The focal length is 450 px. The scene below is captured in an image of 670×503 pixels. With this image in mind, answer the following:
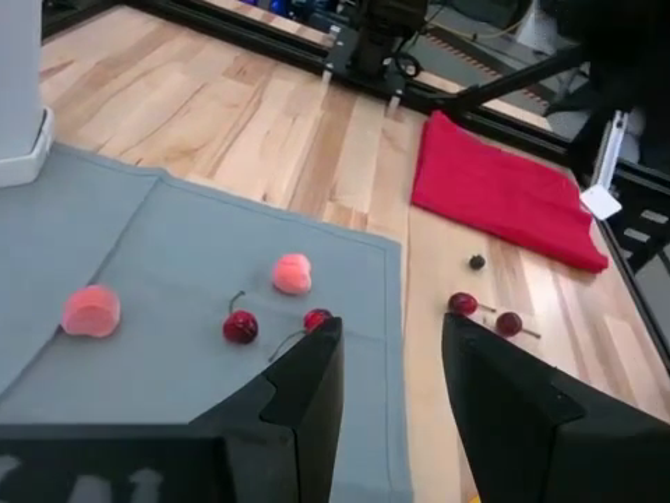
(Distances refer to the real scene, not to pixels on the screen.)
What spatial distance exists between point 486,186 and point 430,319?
258mm

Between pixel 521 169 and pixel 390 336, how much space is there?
40.0 centimetres

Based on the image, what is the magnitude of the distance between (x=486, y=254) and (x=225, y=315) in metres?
0.288

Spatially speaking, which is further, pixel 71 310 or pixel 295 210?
pixel 295 210

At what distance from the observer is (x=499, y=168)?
619 mm

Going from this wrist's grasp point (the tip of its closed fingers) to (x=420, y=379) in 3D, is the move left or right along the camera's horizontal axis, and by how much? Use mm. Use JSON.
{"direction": "right", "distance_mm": 51}

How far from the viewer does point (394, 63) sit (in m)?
0.688

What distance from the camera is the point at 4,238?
318mm

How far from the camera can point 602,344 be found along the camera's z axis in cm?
43.1

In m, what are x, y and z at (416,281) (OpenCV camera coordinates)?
(0.076, 0.028, 0.416)

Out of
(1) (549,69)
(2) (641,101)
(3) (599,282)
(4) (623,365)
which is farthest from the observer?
(1) (549,69)

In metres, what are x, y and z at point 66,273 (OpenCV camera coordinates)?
(-0.183, 0.015, 0.313)

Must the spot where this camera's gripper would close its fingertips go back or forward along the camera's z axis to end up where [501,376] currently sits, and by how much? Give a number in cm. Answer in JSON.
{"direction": "back", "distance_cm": 3.7}

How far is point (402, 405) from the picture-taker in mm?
316

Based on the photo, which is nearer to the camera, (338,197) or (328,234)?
(328,234)

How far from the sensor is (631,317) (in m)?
0.477

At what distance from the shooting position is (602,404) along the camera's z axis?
0.062 metres

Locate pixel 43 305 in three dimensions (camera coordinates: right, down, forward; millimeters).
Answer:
(-185, 34, 291)

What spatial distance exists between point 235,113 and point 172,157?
122 millimetres

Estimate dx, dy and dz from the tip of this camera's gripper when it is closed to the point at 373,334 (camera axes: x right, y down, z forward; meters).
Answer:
(0.017, 0.045, 0.245)

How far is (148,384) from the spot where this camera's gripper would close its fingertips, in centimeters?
21.6

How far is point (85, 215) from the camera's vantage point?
0.355 m

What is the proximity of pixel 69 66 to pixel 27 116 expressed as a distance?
0.205 meters

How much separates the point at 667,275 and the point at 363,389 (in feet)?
9.325

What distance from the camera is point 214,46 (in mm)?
644

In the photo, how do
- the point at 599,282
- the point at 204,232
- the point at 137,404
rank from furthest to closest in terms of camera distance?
the point at 599,282, the point at 204,232, the point at 137,404
